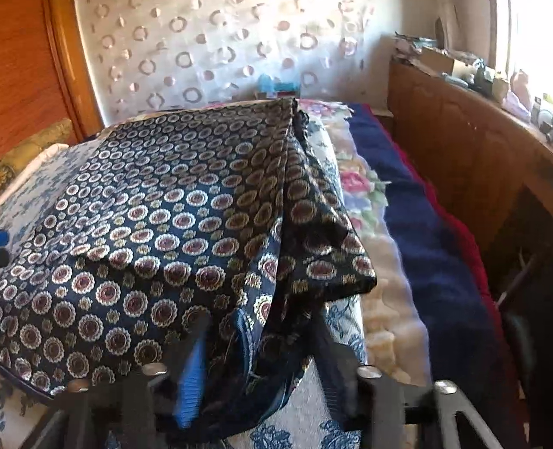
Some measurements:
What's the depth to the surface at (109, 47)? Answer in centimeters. 149.0 centimetres
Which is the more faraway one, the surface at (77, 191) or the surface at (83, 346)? the surface at (77, 191)
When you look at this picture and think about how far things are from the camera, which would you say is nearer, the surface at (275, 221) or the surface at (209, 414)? the surface at (209, 414)
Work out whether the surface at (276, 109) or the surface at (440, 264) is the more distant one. the surface at (440, 264)
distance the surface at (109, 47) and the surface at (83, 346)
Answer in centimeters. 241.6 centimetres
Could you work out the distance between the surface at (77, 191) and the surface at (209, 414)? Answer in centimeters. 26.4 centimetres
